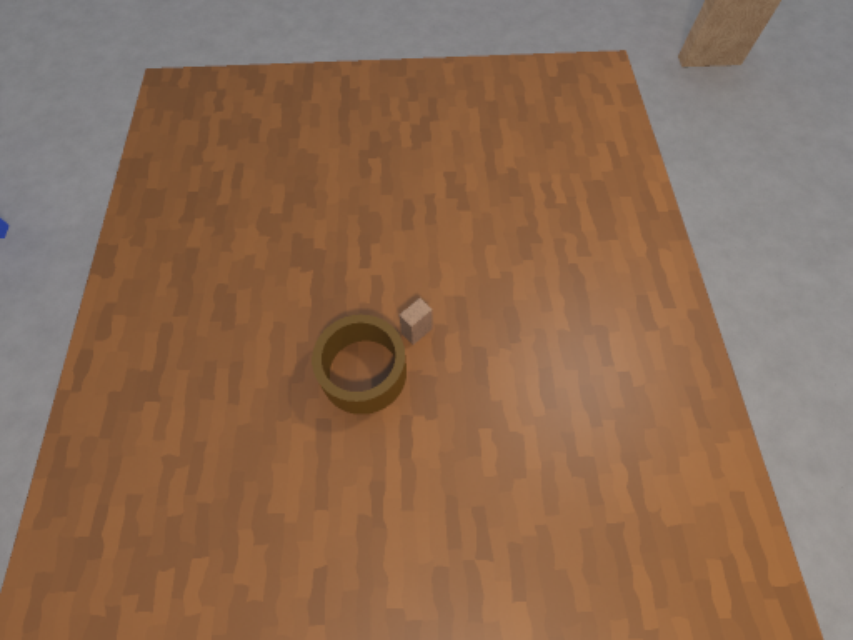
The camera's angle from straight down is 26°.
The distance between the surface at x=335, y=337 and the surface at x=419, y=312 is 93 mm.
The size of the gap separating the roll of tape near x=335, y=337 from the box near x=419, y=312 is 14 mm.
